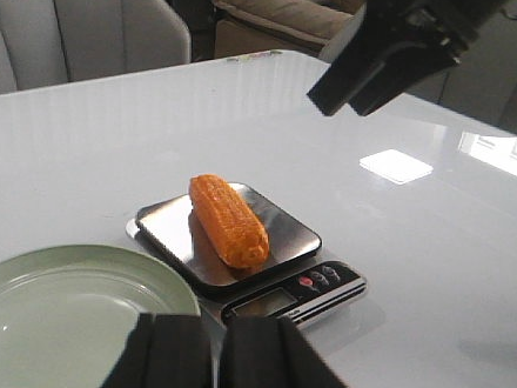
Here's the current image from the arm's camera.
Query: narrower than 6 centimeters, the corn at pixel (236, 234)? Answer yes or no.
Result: yes
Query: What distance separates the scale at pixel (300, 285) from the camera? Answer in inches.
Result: Approximately 19.7 inches.
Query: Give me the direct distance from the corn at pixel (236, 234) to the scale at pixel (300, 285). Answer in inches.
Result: roughly 3.1 inches
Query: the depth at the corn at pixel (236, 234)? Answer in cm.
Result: Somewhere near 47.0 centimeters.
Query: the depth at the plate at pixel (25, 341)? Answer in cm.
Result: Roughly 44.6 centimeters.
